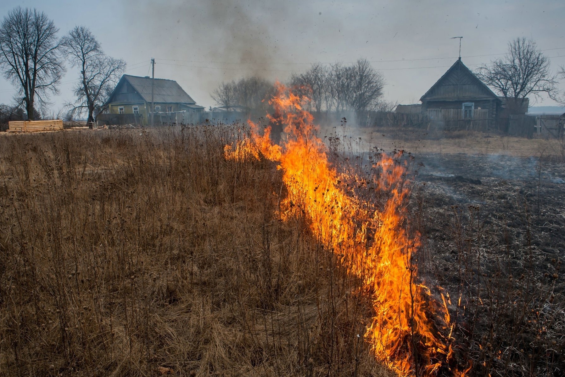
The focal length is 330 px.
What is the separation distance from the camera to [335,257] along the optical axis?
421cm

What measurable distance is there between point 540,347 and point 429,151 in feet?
44.5

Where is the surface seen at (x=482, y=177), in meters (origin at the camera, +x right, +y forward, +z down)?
(5.53, 9.09, -0.31)

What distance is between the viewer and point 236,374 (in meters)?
2.70

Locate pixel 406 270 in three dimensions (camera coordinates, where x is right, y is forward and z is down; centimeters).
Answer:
(137, 366, 90)

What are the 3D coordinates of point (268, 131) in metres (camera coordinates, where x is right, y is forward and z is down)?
(-0.40, 9.59, -1.66)

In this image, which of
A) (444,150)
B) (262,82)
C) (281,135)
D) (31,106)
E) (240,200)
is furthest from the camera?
(31,106)

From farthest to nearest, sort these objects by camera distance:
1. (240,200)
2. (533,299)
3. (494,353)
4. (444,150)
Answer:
(444,150) → (240,200) → (533,299) → (494,353)

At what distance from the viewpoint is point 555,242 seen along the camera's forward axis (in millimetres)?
4914

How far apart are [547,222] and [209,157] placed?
667cm

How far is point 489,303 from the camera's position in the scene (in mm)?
3110

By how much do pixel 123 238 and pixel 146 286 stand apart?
77 cm

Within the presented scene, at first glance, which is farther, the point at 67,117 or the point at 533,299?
the point at 67,117

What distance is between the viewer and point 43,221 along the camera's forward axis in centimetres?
472

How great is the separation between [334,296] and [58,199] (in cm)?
467

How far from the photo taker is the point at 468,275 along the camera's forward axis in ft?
12.8

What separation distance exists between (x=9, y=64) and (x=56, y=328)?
38.1m

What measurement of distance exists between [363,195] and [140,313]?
323 cm

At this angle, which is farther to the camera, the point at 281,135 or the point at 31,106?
the point at 31,106

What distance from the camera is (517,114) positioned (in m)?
26.3

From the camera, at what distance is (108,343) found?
9.85 feet

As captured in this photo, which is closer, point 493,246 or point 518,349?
point 518,349

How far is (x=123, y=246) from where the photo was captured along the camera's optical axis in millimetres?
3864
